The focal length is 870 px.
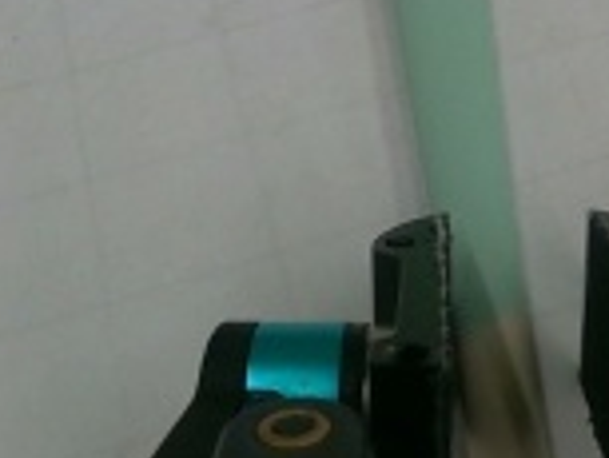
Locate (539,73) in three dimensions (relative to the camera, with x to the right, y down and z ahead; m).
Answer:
(0.035, -0.023, 0.125)

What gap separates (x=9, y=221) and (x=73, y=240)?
0.033 ft

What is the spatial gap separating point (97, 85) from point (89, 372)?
4.5cm

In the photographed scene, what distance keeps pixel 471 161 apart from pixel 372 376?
5.4 centimetres

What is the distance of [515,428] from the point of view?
0.091 m

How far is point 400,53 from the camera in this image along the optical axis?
130mm

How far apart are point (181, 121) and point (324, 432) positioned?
0.075 m

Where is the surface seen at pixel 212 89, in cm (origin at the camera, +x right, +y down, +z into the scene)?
(-1.3, -2.1, 13.3)

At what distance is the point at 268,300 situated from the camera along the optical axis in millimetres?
116

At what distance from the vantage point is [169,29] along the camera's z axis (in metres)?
0.139

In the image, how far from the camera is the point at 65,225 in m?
0.126

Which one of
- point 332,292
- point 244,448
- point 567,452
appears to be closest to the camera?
point 244,448

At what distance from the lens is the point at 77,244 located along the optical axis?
0.125 metres

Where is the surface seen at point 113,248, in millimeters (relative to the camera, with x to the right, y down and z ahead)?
(-26, 3, 123)

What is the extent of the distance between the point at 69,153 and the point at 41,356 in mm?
31

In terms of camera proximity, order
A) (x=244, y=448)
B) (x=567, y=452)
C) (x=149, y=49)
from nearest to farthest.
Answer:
(x=244, y=448), (x=567, y=452), (x=149, y=49)

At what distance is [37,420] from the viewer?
114 millimetres

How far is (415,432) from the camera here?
0.230 ft

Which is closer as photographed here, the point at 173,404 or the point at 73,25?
the point at 173,404

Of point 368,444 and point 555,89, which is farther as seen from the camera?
point 555,89

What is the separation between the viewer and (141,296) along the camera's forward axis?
119mm

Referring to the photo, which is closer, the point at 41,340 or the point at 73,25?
the point at 41,340
